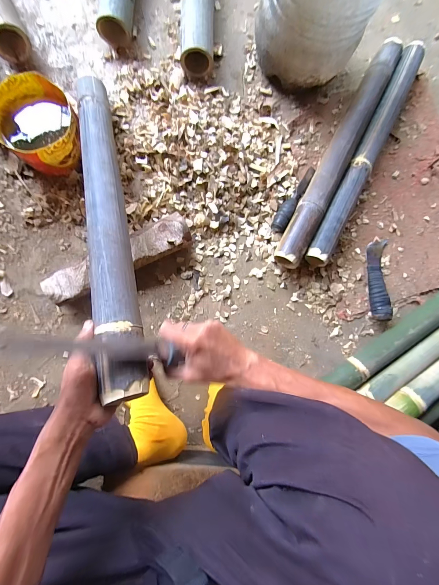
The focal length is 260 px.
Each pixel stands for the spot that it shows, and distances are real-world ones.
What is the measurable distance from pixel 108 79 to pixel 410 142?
0.773 m

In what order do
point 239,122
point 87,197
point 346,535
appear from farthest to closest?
point 239,122, point 87,197, point 346,535

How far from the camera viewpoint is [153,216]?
1.966 ft

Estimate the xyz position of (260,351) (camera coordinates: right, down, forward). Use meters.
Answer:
(0.096, 0.138, 0.618)

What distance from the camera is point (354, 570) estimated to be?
0.414ft

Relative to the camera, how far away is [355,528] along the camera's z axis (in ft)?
0.442

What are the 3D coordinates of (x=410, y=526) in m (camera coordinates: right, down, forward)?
(0.093, 0.113, 0.128)

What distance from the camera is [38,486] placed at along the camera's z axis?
0.848 ft

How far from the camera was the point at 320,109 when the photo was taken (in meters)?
0.668

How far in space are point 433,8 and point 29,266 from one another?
4.158ft

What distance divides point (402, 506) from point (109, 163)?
21.02 inches

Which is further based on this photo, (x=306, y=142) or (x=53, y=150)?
(x=306, y=142)

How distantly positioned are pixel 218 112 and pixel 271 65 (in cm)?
15.2

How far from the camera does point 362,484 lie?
0.149 metres

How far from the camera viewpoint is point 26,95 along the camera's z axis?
512 mm

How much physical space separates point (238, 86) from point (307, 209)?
362mm

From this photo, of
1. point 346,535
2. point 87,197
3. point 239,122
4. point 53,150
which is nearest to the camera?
point 346,535

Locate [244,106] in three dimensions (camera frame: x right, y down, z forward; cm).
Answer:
(6.2, -45.6, 64.8)

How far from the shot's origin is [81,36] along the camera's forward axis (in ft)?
1.944

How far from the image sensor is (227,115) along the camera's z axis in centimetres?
64.2

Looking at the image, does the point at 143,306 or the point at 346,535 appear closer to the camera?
the point at 346,535

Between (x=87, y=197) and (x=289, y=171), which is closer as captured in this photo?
(x=87, y=197)

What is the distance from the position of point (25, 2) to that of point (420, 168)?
3.306 feet
